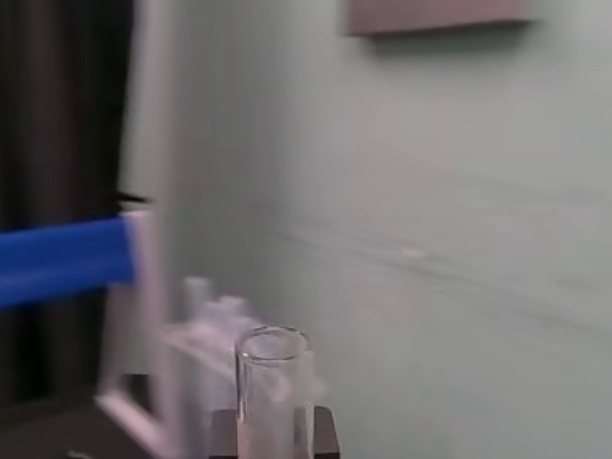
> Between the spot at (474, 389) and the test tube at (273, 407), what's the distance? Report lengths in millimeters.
approx 685 millimeters
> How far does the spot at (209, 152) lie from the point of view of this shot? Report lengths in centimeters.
105.8 centimeters from the camera.
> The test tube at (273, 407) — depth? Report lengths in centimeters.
14.4 centimeters or so.
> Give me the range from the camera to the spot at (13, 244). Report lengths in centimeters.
About 64.7 centimeters from the camera.
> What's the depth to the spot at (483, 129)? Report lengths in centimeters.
It's about 72.0 centimeters away.
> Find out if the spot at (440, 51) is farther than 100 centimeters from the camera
No
